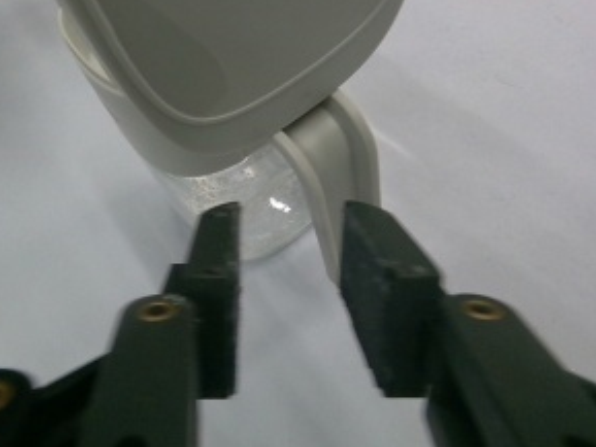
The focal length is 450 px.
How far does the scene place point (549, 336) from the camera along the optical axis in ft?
0.54

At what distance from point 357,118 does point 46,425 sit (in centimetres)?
9.1

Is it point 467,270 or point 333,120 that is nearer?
point 333,120

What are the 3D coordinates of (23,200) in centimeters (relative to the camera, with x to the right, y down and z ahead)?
(-15.2, -1.3, 23.4)

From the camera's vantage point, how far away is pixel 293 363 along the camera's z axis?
172 mm

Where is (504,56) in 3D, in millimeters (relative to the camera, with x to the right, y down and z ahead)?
(104, -85, 236)

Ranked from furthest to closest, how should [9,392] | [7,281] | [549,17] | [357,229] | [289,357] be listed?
[549,17] → [7,281] → [289,357] → [357,229] → [9,392]

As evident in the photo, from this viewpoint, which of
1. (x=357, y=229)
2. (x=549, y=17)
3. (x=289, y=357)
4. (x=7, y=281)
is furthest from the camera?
(x=549, y=17)

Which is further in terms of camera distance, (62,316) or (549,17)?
(549,17)

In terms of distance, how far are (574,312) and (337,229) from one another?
0.354ft

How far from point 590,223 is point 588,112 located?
58mm

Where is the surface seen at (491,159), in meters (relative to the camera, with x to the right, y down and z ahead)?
(0.085, -0.028, 0.206)

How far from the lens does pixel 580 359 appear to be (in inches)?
6.35

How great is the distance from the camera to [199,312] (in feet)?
0.24

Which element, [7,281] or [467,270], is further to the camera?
[7,281]

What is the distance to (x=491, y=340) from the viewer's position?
67 millimetres

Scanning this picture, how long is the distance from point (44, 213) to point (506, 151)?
23.0 centimetres

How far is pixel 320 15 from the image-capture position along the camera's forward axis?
0.10 metres

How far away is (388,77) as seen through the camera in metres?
0.24

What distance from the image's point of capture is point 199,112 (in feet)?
0.29

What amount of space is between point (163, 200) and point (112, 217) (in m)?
0.03

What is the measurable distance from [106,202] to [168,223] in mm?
40

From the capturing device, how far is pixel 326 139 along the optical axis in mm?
116
